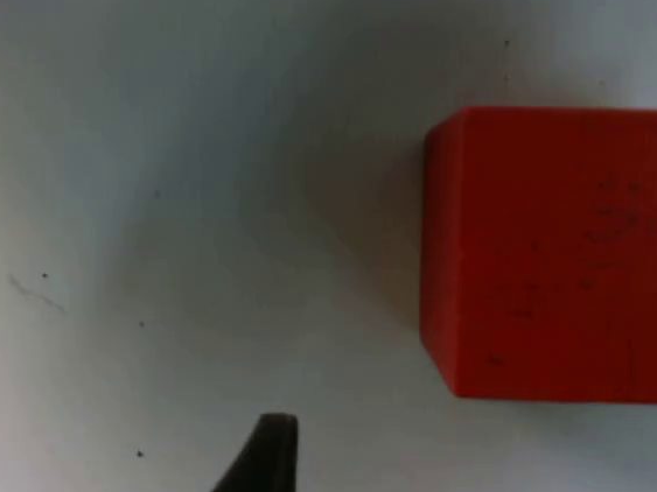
depth of pixel (266, 272) relative to the red cube near (565, 248), how much more
Report lengths in cm. Roughly is fine. Just the number.
=> 5
depth of pixel (253, 103) relative to pixel (593, 348), how much more
Report lengths in cm. Roughly is fine. Just the number.
=> 5
Is pixel (543, 88) at less than 30 centimeters from the camera?
=> yes
What distance separates pixel (421, 311) from the camera? Report lengths in cm. Roughly is fine. Just the number.
=> 16
distance from camera to pixel (630, 2)? Report lengths in cm. Roughly is fine. Just the number.
=> 16
At what distance from the camera does pixel (204, 37) appear? Report lengths in cm. Roughly is fine. Just the number.
=> 16
Measure how far pixel (253, 103) and pixel (630, 2) are from each other. Report lengths in cm. Roughly is fine. Just the number.
=> 9
Tell me the distance between the red cube near (565, 248) and pixel (204, 37). Report lengths in cm. Roughly is fine. Just the number.
=> 9
